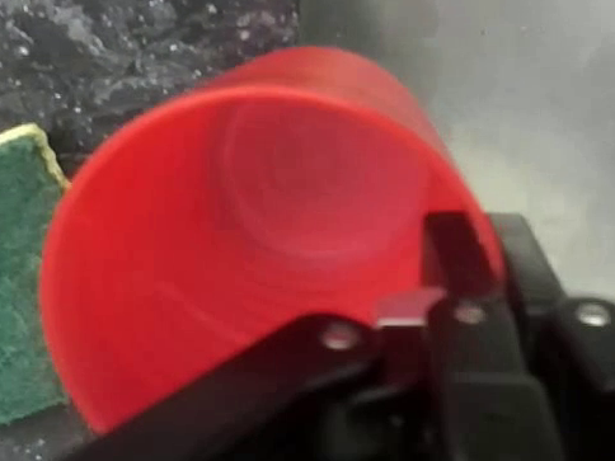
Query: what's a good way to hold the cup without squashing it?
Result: grip the rim gently
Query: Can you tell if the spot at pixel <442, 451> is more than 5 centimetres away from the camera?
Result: Yes.
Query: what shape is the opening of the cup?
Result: round, like a circle
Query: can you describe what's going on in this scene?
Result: a black gripper is reaching in from the bottom and has its fingers on either side of a red cup's rim. the cup looks empty, and a green scouring pad with a yellowish edge is off to the left. behind them there's a dark speckled surface next to a smooth grey one.
